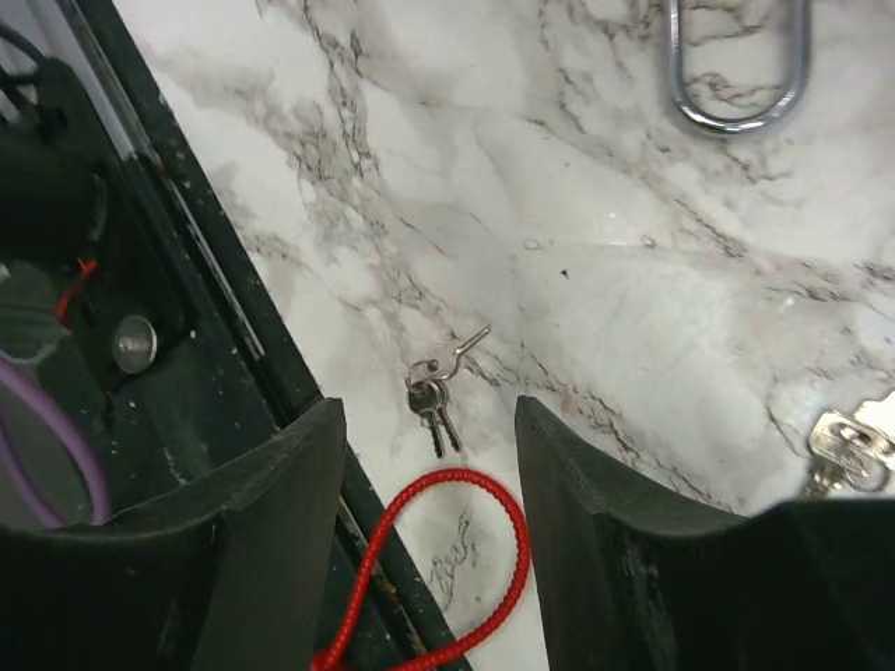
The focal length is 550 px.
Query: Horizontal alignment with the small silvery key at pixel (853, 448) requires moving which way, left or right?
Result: right
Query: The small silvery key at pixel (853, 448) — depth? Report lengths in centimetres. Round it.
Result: 18
